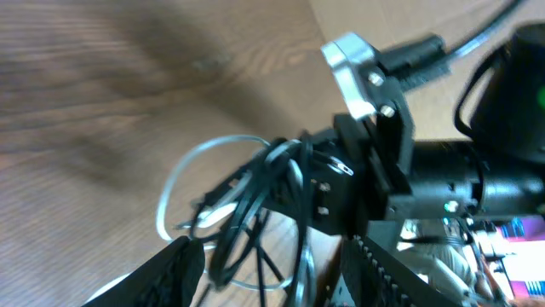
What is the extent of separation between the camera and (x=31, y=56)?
239 mm

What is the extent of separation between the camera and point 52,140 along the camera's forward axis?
0.236m

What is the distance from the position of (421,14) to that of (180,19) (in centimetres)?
59.4

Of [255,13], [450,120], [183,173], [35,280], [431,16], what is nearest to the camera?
[35,280]

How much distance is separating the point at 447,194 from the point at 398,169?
3.8cm

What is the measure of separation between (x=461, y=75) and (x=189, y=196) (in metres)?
0.716

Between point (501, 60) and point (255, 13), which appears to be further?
point (255, 13)

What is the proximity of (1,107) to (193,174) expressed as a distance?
182 mm

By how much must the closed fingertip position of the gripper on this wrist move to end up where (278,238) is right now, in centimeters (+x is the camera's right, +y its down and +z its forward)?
(0.8, 10.0, 34.5)

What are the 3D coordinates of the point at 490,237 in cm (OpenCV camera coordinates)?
(166.3, 64.4, 211.2)

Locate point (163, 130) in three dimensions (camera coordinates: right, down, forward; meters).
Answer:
(-0.131, -0.028, 0.324)

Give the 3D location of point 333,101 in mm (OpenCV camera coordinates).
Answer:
(160, -143, 753)

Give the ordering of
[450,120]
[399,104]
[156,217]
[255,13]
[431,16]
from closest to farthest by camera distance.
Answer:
[399,104], [156,217], [255,13], [431,16], [450,120]

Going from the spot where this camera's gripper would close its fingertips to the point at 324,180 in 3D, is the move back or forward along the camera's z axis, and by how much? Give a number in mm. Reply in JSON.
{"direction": "forward", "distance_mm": 75}

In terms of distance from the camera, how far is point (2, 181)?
20.6 centimetres

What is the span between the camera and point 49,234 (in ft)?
0.721

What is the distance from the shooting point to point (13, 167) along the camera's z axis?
212 mm

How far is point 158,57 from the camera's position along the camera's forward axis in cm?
34.3

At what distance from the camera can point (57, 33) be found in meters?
0.259

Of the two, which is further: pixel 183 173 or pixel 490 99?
pixel 183 173

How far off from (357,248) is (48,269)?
24.5 cm

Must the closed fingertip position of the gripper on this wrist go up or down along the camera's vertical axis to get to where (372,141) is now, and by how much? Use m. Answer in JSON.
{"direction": "up", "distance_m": 0.041}

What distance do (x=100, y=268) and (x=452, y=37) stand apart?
0.818 metres

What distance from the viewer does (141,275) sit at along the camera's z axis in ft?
0.218

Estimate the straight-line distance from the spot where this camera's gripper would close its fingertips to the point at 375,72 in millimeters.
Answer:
101

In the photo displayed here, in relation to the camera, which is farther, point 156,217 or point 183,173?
point 183,173

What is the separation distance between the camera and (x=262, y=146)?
46.3cm
